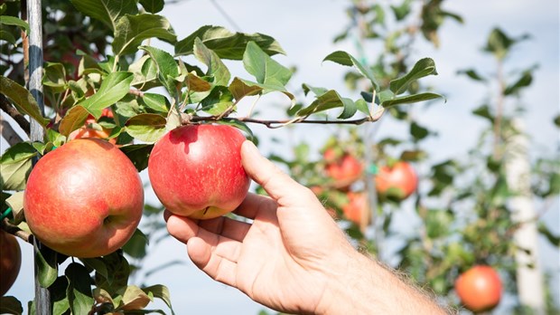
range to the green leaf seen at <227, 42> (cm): 82.1
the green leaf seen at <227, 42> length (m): 0.080
